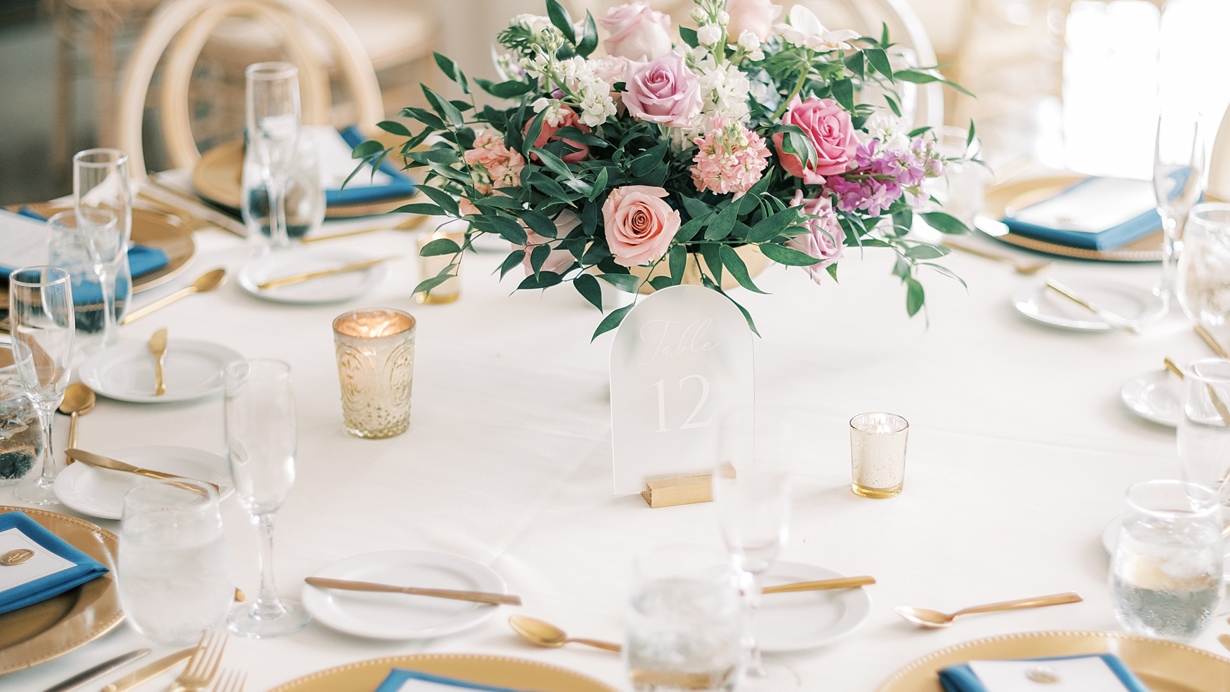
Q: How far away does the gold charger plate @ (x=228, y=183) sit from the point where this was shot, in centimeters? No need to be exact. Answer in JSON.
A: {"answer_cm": 273}
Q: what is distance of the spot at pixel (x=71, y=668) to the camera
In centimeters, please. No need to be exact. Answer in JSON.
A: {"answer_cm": 167}
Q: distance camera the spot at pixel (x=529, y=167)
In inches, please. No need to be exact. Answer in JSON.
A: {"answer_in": 73}
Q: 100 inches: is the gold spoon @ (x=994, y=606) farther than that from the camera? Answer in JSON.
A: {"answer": false}
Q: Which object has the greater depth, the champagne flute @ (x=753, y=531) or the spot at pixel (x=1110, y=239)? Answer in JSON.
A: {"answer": "spot at pixel (x=1110, y=239)"}
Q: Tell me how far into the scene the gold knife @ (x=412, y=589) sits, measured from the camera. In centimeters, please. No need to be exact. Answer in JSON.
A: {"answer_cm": 176}
